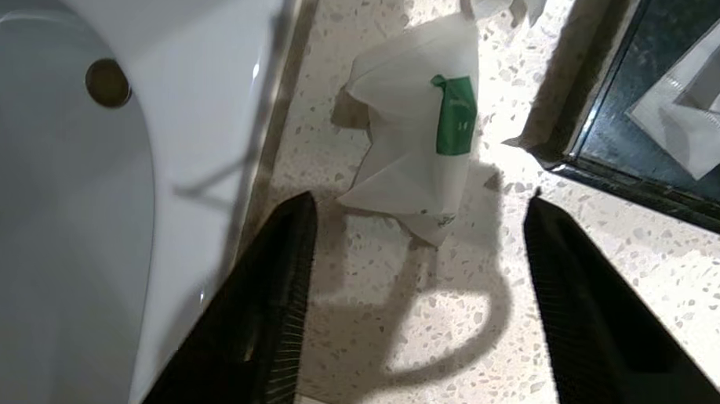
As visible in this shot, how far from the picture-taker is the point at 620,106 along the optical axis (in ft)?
0.628

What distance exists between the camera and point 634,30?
0.186 meters

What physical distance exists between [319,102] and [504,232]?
0.096 meters

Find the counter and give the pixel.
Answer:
(660, 301)

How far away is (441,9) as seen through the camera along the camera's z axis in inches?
8.08

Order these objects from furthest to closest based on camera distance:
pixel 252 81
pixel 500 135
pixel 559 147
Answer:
1. pixel 252 81
2. pixel 500 135
3. pixel 559 147

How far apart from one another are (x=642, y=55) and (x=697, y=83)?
2.2 centimetres

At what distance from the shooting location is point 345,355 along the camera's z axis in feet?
0.784

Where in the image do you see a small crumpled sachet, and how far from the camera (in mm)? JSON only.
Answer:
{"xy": [427, 138], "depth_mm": 189}

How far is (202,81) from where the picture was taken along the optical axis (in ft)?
1.508

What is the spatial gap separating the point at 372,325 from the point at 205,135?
29.7cm

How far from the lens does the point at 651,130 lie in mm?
191

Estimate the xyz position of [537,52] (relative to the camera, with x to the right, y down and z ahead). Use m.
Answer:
(0.070, -0.059, 0.203)

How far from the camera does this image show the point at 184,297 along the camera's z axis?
1.588 ft

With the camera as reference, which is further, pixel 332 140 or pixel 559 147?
pixel 332 140

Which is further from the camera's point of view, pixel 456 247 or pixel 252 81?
pixel 252 81

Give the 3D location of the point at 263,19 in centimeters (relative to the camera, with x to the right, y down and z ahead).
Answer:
(-8.2, -15.5, 44.8)

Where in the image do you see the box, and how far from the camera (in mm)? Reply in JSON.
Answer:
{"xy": [701, 207], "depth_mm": 194}

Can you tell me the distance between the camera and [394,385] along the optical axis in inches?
9.39

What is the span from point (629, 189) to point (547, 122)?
0.143ft
